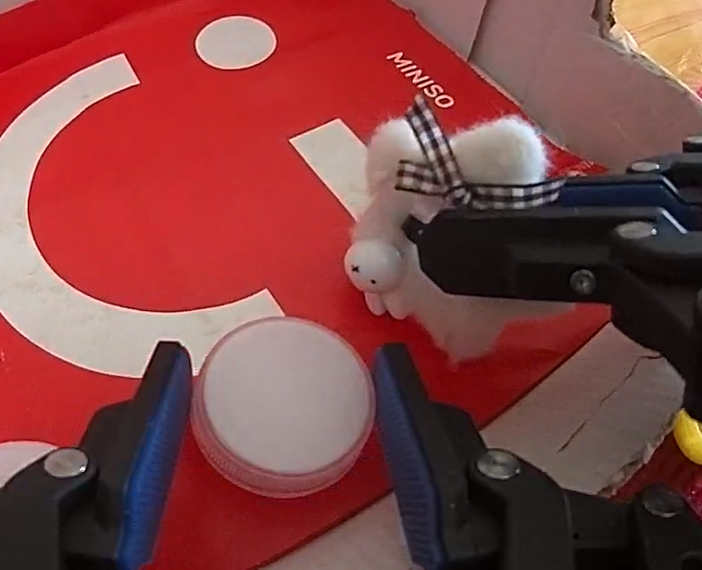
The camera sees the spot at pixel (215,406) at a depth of 11.8 centimeters.
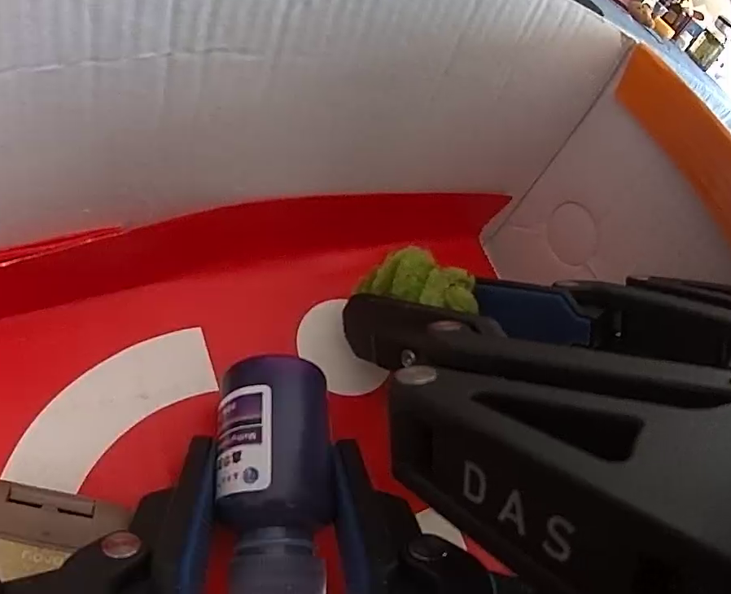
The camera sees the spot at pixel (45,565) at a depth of 7.4 centimeters.
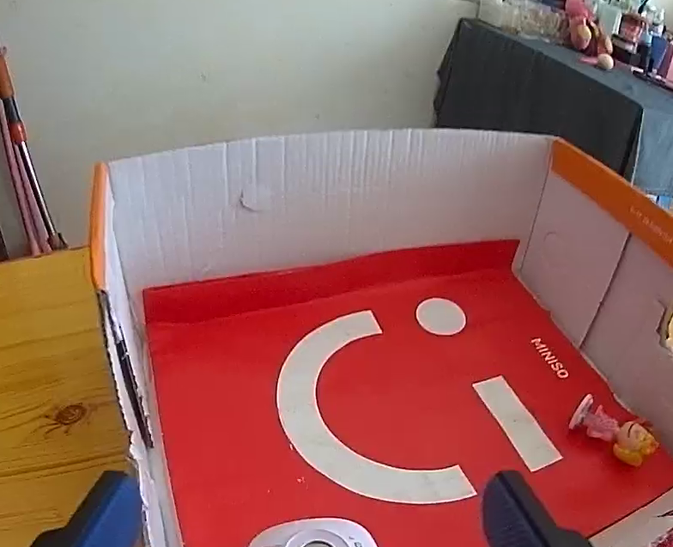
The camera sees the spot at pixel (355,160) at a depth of 29.1 centimeters.
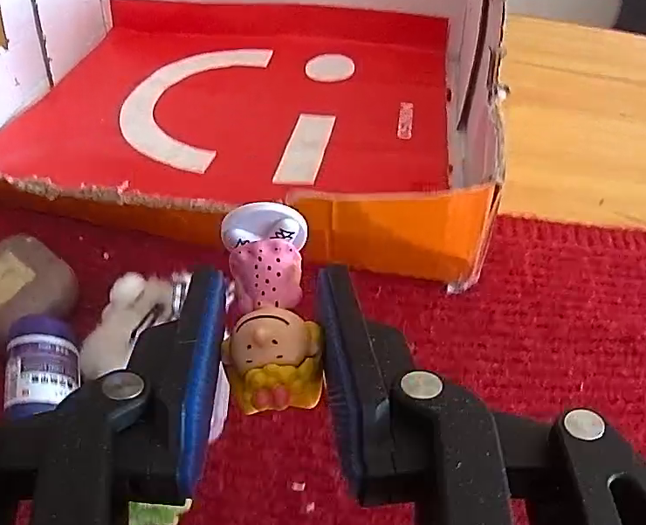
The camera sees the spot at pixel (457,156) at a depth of 27.3 centimeters.
